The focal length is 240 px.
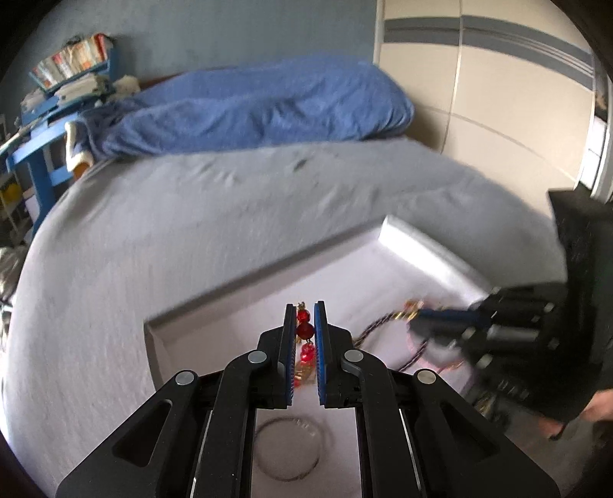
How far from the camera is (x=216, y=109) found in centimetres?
66.1

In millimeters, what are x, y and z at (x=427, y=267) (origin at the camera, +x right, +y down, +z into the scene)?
(146, 17, 260)

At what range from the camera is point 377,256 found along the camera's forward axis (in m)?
0.278

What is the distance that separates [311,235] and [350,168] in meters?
0.303

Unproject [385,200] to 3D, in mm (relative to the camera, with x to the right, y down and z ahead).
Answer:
(148, -98, 415)

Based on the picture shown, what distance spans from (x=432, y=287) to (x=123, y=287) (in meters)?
0.364

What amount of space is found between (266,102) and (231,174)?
438mm

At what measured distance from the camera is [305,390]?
0.515 feet

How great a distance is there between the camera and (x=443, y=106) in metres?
1.113

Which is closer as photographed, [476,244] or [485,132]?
[476,244]

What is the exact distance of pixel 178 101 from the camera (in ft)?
2.105

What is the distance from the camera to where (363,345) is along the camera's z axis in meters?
0.189

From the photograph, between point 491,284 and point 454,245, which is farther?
point 454,245

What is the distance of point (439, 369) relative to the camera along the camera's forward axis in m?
0.164

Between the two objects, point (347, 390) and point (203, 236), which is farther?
point (203, 236)

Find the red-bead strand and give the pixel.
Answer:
(305, 332)

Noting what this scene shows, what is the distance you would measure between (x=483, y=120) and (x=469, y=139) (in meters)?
0.168

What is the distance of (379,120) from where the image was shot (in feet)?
2.551
